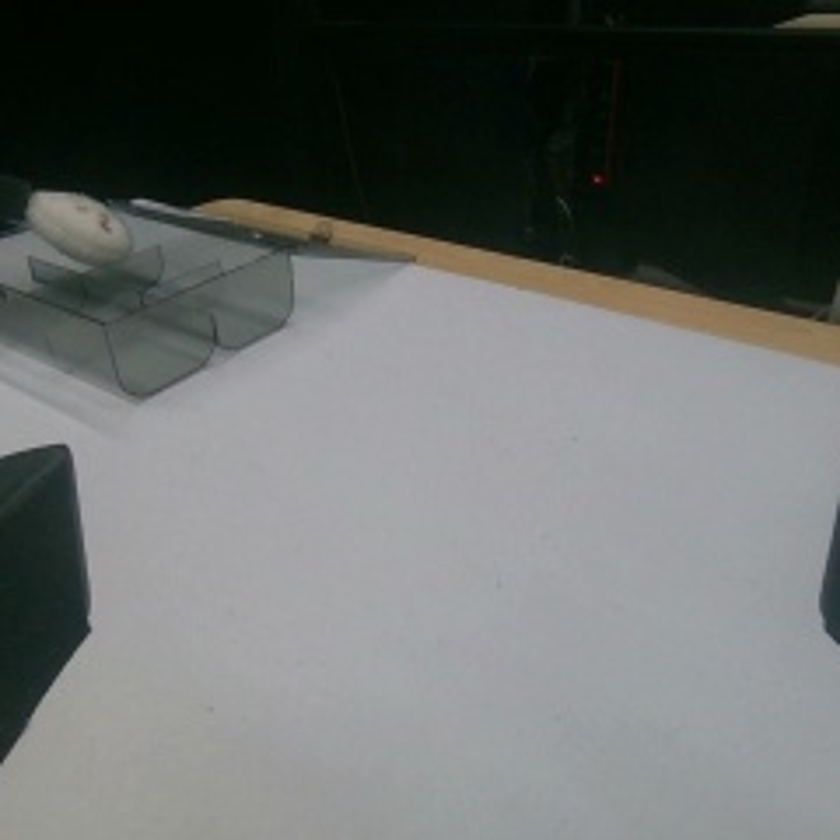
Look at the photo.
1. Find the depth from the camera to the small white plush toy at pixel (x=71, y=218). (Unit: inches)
18.2
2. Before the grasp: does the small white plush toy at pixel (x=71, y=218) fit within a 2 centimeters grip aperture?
no
